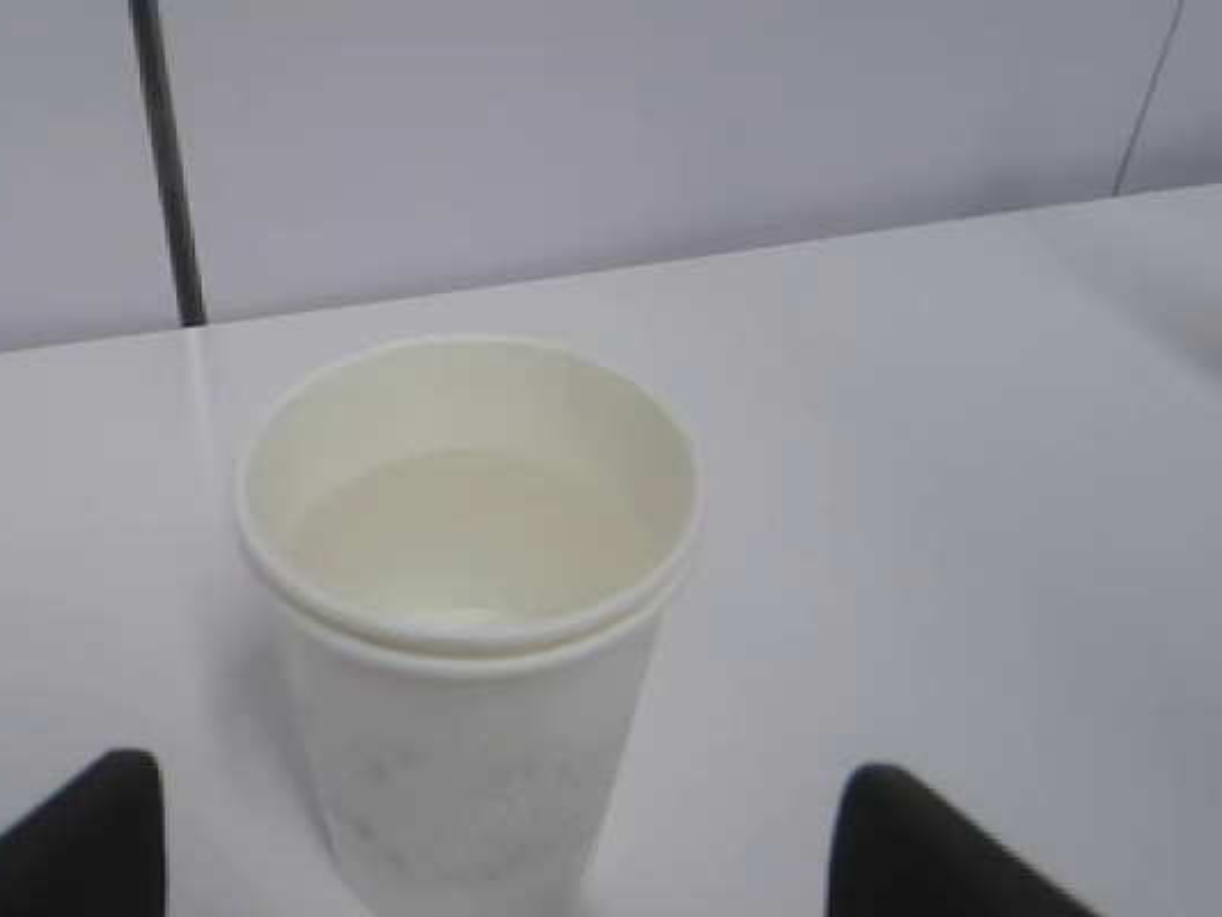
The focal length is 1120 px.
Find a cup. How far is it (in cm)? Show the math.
Location: (471, 510)
Edge pixels: (342, 875), (524, 341)
Span in pixels = sqrt((524 - 342)^2 + (875 - 341)^2) = 564 px
Actual span: about 10.1 cm
Depth = focal length * actual span / span in pixels = 1120 * 10.1 / 564 = 20.1 cm
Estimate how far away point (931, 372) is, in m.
0.357
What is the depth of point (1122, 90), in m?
0.446
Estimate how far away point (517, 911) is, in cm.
19.7
